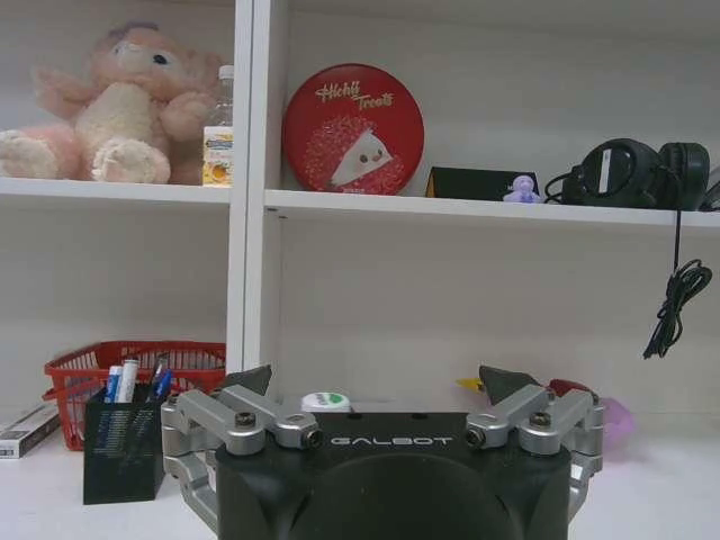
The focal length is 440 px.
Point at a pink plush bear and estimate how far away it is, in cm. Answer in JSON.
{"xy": [136, 120], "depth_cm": 59.1}
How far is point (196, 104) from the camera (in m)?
0.596
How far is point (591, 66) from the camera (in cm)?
75.6
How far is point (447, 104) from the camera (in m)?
0.743
